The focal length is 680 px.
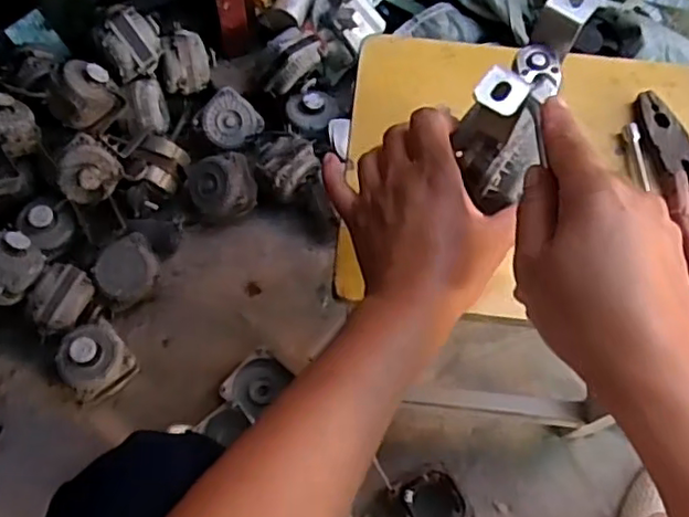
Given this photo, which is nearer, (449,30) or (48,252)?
(48,252)

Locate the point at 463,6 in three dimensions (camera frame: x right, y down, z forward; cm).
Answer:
(18.2, -38.8, 104.8)

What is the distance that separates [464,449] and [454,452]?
1.4 cm

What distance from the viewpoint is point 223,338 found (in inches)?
35.32

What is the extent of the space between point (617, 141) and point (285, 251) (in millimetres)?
508

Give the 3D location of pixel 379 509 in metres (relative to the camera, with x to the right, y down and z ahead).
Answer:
(0.042, 0.303, 0.818)

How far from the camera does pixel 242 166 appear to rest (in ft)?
2.991

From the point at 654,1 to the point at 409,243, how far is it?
1084 millimetres

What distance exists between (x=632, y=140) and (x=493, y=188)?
0.540ft

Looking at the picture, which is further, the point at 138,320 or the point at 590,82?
the point at 138,320

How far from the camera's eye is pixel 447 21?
103.2 cm

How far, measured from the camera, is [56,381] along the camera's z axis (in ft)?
2.813

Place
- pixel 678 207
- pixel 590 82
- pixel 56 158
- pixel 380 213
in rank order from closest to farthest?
pixel 380 213 → pixel 678 207 → pixel 590 82 → pixel 56 158

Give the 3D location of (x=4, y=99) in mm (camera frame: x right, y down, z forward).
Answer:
(-433, -202, 847)

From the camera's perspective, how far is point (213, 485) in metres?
0.318

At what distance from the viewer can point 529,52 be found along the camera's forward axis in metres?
0.393

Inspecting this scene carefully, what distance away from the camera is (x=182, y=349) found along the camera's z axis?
0.897m

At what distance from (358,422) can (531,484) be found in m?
0.588

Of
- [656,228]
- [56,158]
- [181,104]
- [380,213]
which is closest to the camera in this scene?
[656,228]

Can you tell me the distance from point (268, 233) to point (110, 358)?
0.275m

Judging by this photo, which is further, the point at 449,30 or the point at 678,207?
the point at 449,30

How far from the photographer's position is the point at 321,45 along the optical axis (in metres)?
0.979

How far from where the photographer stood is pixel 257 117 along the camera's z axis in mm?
978
